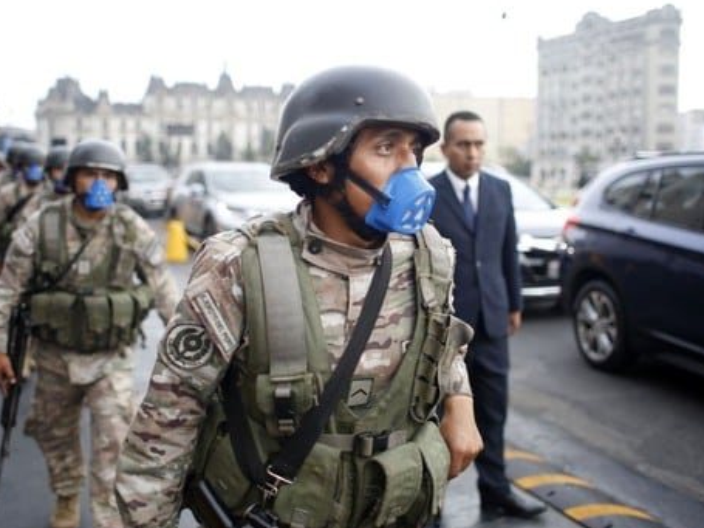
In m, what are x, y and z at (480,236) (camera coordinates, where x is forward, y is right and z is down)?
(3.71, 0.63, -0.14)

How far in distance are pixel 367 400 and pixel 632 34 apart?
25596 millimetres

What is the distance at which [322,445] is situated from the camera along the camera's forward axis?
1.67 m

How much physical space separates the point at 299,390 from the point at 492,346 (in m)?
2.21

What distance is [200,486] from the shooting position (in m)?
1.77

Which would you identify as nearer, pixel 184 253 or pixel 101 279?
pixel 101 279

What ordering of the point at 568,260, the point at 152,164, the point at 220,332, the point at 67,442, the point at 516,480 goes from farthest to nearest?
the point at 152,164 > the point at 568,260 > the point at 516,480 > the point at 67,442 > the point at 220,332

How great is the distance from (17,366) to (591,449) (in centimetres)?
337

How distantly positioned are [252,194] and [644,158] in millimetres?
8506

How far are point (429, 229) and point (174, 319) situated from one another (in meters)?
0.75

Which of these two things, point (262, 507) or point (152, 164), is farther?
point (152, 164)

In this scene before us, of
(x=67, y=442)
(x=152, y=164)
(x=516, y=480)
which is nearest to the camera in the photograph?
(x=67, y=442)

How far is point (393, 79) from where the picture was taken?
73.5 inches

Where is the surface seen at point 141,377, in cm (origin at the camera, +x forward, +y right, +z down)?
(610, -170, 91)

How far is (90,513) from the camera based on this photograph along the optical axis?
3.57m

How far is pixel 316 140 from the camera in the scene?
1811mm

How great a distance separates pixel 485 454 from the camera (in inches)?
146

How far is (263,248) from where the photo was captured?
1.70m

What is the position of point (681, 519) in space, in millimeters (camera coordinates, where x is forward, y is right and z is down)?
(3763, 1635, 1266)

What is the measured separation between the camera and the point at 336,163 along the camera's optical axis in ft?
5.96

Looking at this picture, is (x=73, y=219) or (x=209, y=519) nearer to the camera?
(x=209, y=519)

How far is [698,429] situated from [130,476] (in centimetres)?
435

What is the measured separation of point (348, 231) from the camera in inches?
72.2
